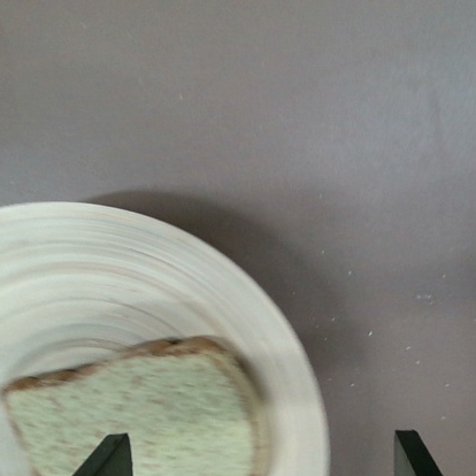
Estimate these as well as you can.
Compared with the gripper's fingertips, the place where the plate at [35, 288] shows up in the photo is higher.
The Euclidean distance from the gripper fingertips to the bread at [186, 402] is 0.100m.
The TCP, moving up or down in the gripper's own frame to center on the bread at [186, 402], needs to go 0.021m down.
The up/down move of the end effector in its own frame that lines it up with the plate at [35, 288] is 0.042m up.
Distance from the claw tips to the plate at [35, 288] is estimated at 0.177m.
